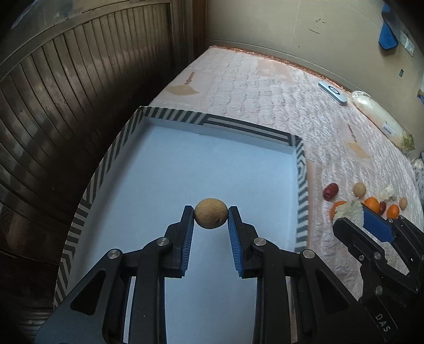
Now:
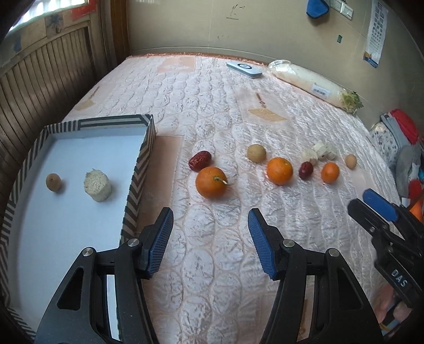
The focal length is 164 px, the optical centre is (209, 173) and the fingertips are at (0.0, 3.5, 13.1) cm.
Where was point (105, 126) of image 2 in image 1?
[241, 131]
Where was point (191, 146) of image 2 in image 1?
[320, 174]
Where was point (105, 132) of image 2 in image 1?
[236, 137]
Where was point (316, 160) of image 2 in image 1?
[387, 200]
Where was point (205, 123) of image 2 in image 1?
[325, 152]
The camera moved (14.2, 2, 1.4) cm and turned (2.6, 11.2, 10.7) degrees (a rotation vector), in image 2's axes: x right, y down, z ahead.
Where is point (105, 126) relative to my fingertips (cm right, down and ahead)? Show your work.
Same point in image 1: (241, 131)
Lens distortion: too large to triangulate
Depth by eye ≈ 19.4 cm
Right of the camera ≈ -15.0 cm
Down from the camera ≈ -6.8 cm
From the fingertips = (right, down, depth) − fingertips = (-15.0, -6.8, 19.4) − (0.0, 3.5, 13.1) = (-15.0, -10.3, 6.3) cm
Between the fingers? no
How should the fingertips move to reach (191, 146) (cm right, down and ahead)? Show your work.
Same point in image 1: (320, 174)
Lens distortion: too large to triangulate
Depth by eye ≈ 21.2 cm
Right of the camera = (x − centre x) × depth ÷ focal length = (191 − 209) × 21.2 ÷ 164 = -2.3 cm
Down from the camera = (y − centre y) × depth ÷ focal length = (146 − 173) × 21.2 ÷ 164 = -3.5 cm
From the fingertips = (right, down, depth) − fingertips = (-2.3, -3.5, 21.2) − (0.0, 3.5, 13.1) = (-2.3, -7.0, 8.1) cm
Between the fingers? no
